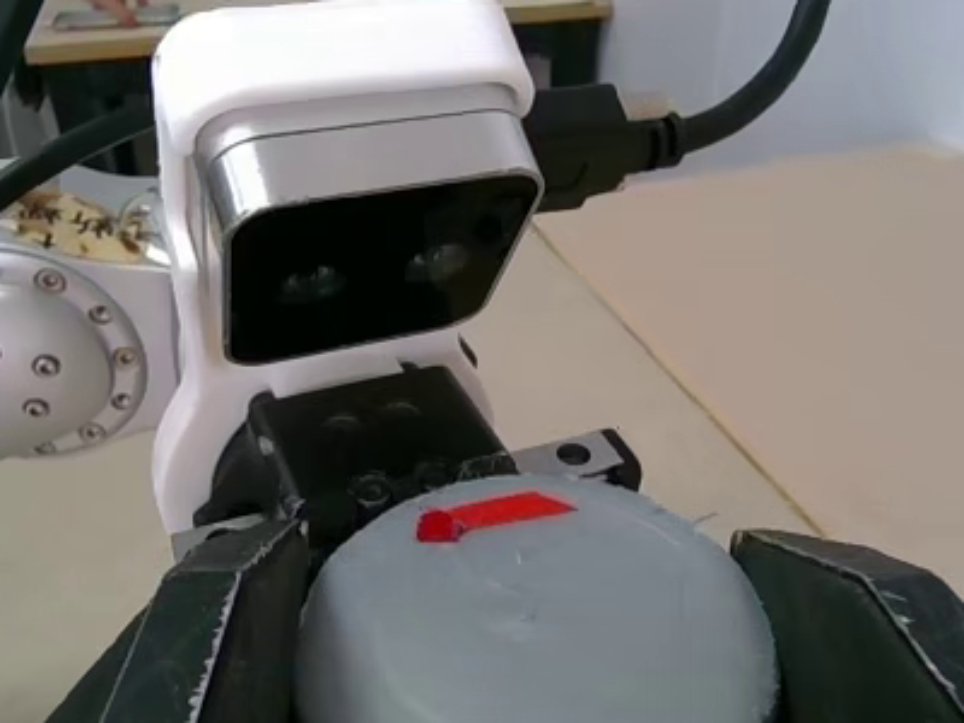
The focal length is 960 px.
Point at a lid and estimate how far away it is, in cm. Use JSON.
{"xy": [536, 697], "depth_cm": 8.6}
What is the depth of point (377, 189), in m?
0.11
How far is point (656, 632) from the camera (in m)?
0.09
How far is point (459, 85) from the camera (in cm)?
11.8
